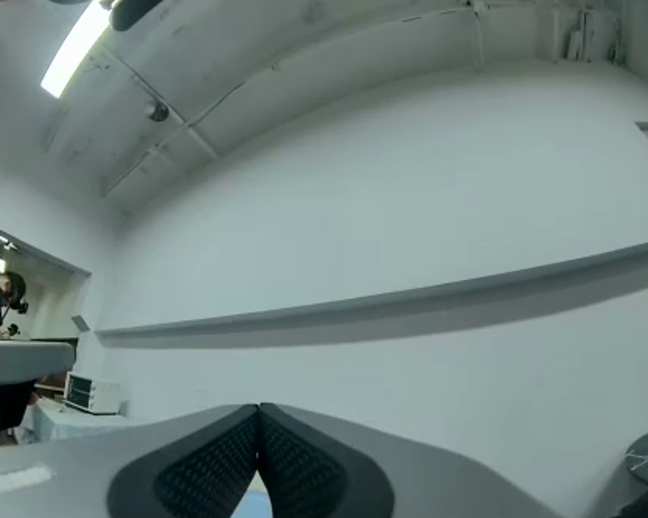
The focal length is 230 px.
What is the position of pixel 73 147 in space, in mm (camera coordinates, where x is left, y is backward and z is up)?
(2640, -1575, 1413)

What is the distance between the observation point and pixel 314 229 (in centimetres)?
119.2

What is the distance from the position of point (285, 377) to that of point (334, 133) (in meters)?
1.510

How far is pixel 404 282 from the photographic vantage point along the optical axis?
0.923 metres

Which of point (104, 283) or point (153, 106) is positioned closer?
point (153, 106)

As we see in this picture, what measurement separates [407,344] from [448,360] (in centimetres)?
17.4

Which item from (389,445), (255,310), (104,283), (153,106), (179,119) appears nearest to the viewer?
(389,445)

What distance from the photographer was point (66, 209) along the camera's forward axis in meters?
1.632

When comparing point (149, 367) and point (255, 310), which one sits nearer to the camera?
point (255, 310)

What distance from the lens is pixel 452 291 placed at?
94.7 cm

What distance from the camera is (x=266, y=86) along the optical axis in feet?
5.094

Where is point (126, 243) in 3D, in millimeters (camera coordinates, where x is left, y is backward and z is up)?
(2204, -2061, 247)

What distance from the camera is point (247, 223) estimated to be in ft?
4.584

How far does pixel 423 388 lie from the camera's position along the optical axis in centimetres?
85.4

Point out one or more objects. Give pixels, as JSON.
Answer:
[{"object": "blue plate", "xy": [250, 517]}]

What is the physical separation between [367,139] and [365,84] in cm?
64.5

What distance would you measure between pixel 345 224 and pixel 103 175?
2990 millimetres

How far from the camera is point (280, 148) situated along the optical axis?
166.3cm
